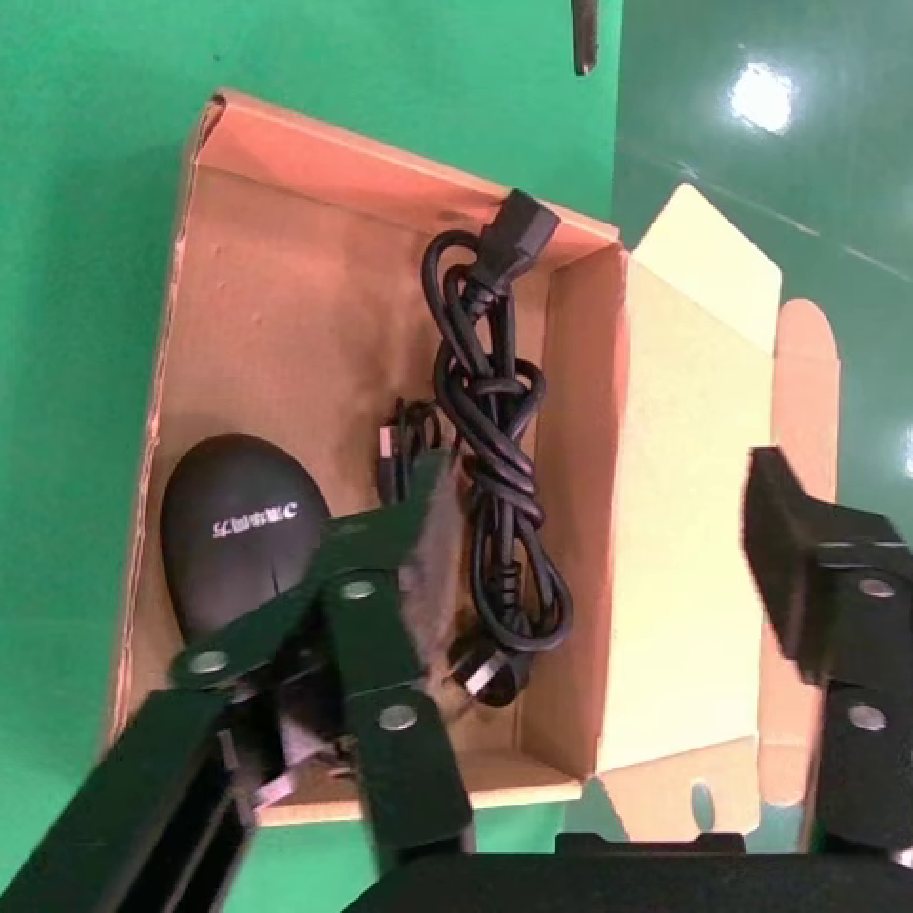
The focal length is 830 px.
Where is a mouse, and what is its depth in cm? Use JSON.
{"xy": [242, 535], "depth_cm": 28.2}
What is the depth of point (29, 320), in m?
0.272
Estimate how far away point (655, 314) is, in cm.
40.2
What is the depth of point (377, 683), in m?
0.099
